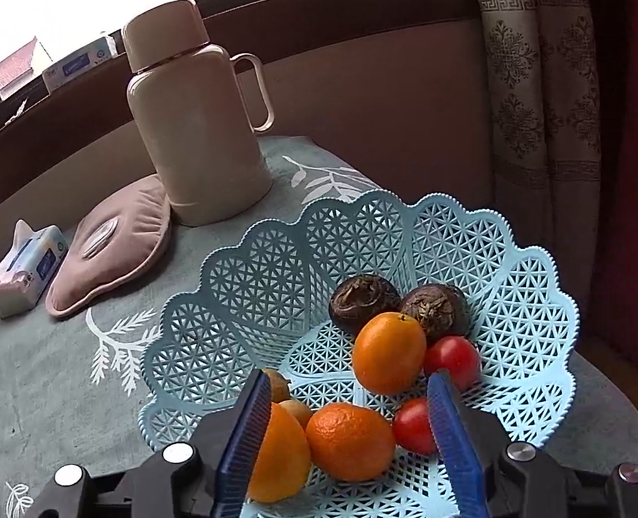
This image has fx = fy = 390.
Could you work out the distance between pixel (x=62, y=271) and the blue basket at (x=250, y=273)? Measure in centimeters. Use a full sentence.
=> The vector from pixel (x=62, y=271) to the blue basket at (x=250, y=273) has a length of 28.2 cm.
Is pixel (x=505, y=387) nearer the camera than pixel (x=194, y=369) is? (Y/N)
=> Y
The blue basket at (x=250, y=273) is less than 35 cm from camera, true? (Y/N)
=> Y
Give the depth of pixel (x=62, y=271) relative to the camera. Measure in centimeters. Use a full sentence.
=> Seen from the camera, pixel (x=62, y=271) lies at a depth of 37.8 cm.
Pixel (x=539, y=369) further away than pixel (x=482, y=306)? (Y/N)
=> N
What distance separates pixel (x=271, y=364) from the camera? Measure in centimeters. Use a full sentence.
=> Pixel (x=271, y=364) lies at roughly 23.2 cm from the camera.
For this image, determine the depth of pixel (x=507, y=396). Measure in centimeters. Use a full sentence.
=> Looking through the camera, pixel (x=507, y=396) is about 15.4 cm away.
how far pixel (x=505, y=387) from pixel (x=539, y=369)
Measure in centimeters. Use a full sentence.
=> Taking depth into account, pixel (x=505, y=387) and pixel (x=539, y=369) are 2.0 cm apart.
